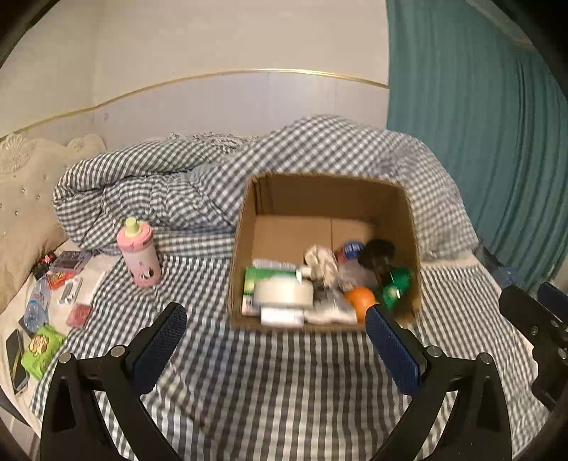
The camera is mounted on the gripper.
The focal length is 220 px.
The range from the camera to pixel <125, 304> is fifteen inches.
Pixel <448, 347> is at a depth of eleven inches.
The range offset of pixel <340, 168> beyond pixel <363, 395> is seven inches.
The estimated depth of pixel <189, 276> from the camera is nineteen inches.
